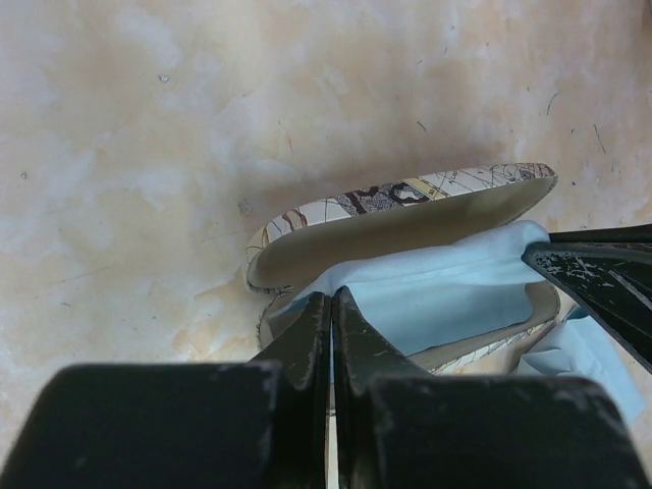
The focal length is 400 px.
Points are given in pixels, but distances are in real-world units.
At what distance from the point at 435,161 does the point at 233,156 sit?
4.37 inches

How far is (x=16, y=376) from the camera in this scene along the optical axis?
6.06 inches

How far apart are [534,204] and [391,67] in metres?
0.10

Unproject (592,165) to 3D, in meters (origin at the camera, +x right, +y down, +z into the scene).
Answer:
(0.183, -0.056, 0.276)

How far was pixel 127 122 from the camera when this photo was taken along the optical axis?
6.22 inches

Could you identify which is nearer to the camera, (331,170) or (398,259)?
(398,259)

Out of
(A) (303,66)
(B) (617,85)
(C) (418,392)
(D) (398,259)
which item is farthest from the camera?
(B) (617,85)

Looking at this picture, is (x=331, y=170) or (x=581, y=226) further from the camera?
(x=581, y=226)

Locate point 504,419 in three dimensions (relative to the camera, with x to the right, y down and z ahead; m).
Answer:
(0.014, 0.014, 0.031)

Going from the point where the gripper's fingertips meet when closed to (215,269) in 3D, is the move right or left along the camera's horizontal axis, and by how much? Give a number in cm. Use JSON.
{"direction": "left", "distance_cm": 5.3}

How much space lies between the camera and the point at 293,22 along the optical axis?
0.588ft

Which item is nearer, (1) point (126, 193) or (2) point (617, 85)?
(1) point (126, 193)

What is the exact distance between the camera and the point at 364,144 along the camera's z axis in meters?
0.20

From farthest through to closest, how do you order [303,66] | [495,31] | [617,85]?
[617,85], [495,31], [303,66]

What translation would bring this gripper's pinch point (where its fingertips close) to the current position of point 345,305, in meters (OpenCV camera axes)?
(0.003, -0.001, -0.030)

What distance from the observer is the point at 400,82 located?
206 millimetres

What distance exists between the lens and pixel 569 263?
0.18m

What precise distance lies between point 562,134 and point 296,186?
0.618 feet

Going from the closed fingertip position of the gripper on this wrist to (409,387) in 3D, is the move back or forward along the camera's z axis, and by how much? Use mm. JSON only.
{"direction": "back", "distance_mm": 116}

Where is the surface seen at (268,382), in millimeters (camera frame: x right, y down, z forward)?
(-5, 12, 34)

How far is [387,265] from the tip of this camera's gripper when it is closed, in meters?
0.02

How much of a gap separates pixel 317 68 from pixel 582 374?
0.29 m

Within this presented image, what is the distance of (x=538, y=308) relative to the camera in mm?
205

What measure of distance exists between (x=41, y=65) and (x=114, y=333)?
0.349ft

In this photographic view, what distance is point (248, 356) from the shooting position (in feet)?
0.63

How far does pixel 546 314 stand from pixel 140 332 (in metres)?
0.20

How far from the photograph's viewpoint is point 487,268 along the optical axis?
0.619ft
